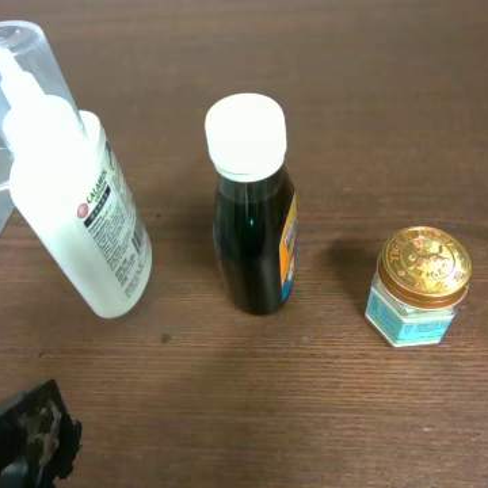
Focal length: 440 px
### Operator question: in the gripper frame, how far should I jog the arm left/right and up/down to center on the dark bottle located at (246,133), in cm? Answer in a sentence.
It's 1.1 centimetres to the left and 4.0 centimetres up in the gripper's frame.

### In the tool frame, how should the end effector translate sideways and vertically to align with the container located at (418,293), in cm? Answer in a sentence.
The sideways and vertical offset from the gripper's axis to the container located at (418,293) is 6.0 centimetres to the right and 2.6 centimetres down.

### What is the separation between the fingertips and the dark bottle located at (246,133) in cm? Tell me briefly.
Around 10.1 centimetres, I'd say.

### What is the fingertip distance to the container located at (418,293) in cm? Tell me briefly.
approx 11.0 centimetres

